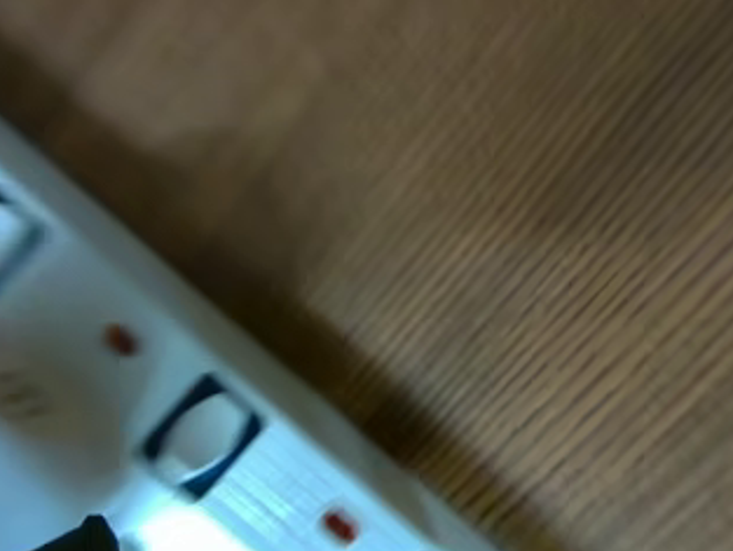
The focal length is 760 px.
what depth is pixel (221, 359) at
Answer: Roughly 150mm.
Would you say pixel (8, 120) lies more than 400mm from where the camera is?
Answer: no
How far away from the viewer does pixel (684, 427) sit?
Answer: The depth is 147mm.
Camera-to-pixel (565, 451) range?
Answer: 153mm or so.
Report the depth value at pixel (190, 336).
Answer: Close to 151mm.
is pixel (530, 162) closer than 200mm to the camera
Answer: yes
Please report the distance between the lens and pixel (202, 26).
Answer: Depth: 157mm.
